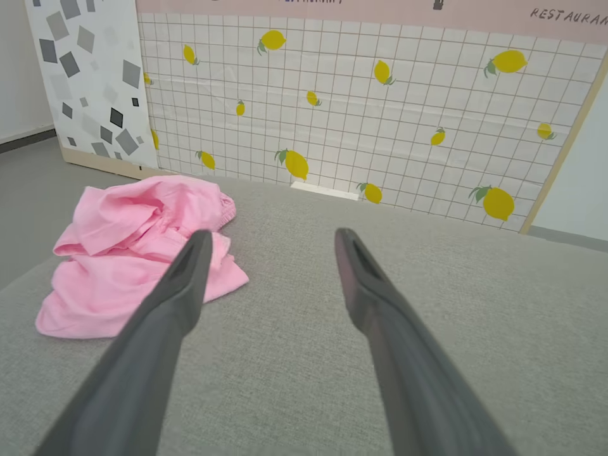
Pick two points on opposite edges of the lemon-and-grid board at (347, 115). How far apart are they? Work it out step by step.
True size: about 126.7 cm
Edge pixels: (150, 115), (583, 115)
Size in the image = 583 - 150 = 433 px
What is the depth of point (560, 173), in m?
0.852
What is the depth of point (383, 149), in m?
0.894
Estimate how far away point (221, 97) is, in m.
1.005
